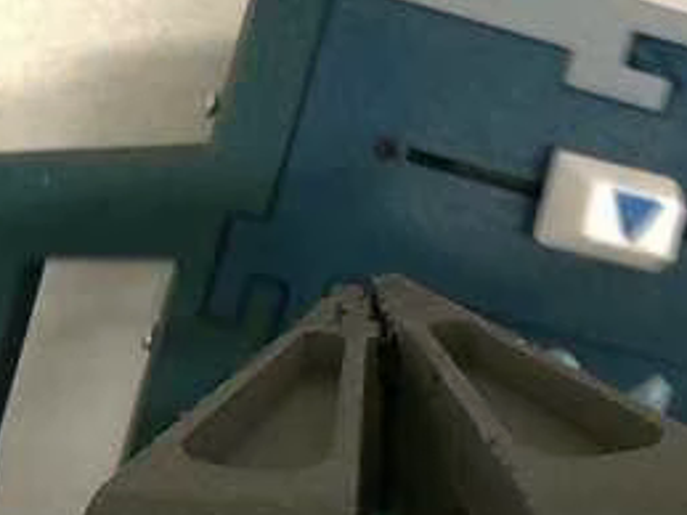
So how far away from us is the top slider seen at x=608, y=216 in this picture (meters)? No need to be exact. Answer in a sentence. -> The z-distance from the camera to the top slider seen at x=608, y=216 is 0.18 metres.
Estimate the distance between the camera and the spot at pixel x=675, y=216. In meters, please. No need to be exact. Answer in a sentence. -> The distance from the camera to the spot at pixel x=675, y=216 is 0.18 metres.
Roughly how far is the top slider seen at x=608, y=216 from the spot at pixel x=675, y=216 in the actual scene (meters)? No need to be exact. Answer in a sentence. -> The vector from the top slider seen at x=608, y=216 to the spot at pixel x=675, y=216 has a length of 0.01 metres.
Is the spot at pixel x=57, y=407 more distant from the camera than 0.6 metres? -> no
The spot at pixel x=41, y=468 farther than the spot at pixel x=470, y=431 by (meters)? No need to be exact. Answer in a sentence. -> The depth of the spot at pixel x=41, y=468 exceeds that of the spot at pixel x=470, y=431 by 0.16 metres.
